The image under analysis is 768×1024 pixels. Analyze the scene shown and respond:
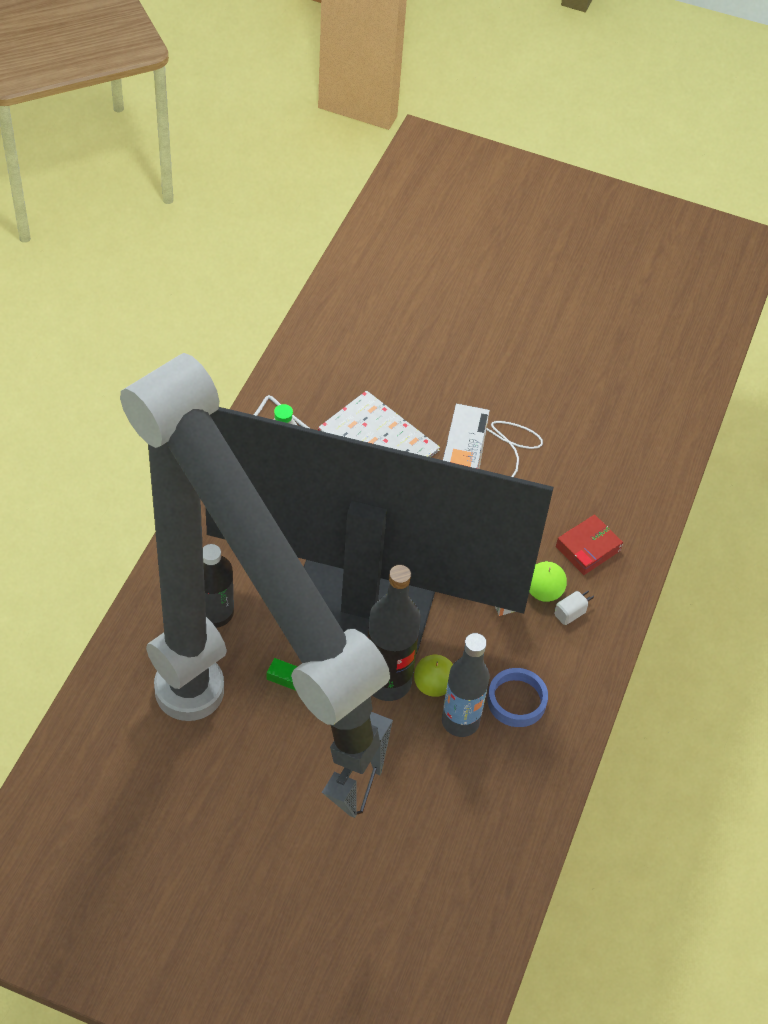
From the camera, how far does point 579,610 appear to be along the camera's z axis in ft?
8.682

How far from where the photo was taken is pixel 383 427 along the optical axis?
2873 millimetres

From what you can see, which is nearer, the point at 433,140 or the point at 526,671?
the point at 526,671

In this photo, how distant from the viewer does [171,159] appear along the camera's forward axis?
14.108ft

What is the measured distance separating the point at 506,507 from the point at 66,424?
167.9cm

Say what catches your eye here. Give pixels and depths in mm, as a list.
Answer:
- bottle [218,586]: 2529 mm

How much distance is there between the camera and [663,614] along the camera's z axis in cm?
354.2

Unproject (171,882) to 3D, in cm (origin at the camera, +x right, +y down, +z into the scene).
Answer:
(-30.7, 53.6, 236.4)

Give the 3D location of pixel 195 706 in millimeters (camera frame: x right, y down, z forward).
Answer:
(-288, 297, 2496)

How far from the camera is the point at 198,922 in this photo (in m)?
2.330

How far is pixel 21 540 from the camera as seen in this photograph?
356.1 cm

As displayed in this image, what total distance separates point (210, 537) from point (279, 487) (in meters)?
0.306

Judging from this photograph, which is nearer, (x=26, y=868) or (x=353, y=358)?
(x=26, y=868)

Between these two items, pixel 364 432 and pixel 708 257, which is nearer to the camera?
pixel 364 432

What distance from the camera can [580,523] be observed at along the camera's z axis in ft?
9.029

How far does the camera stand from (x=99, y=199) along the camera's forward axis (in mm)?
4197

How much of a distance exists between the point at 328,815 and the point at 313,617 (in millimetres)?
584

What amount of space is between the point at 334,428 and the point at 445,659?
52.5cm
